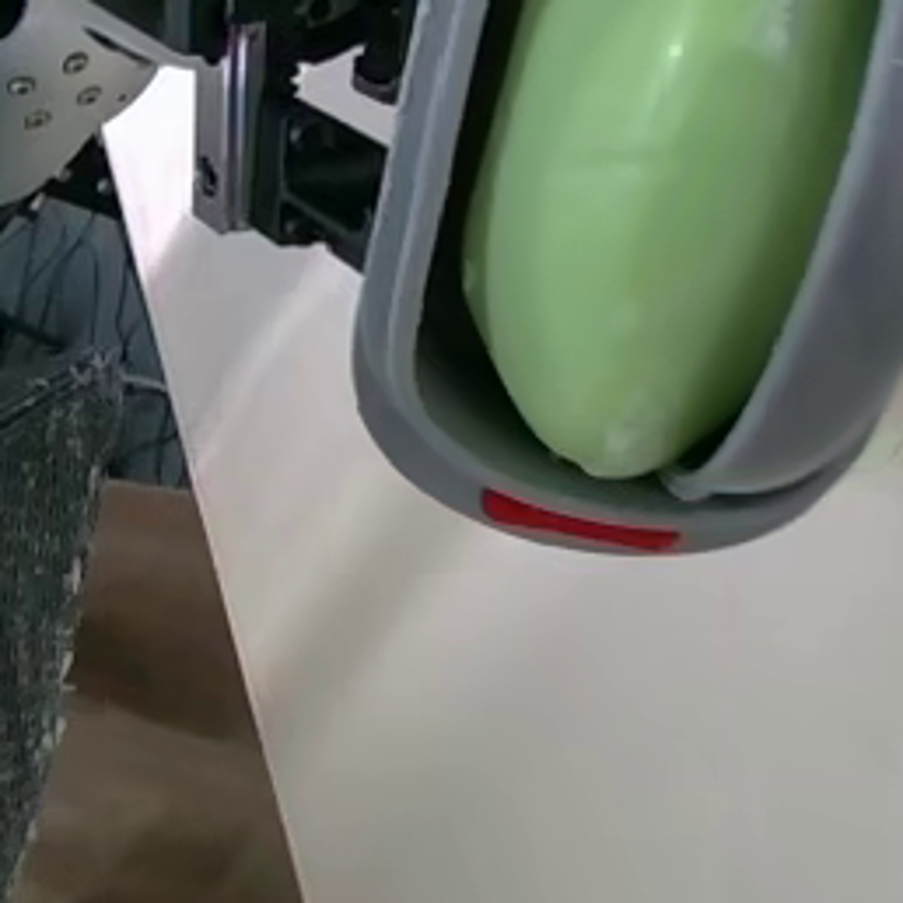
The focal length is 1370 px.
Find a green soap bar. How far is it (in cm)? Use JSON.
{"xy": [687, 68], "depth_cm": 8.1}
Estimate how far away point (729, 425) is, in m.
0.091
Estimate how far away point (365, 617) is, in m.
0.313
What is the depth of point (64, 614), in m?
0.091
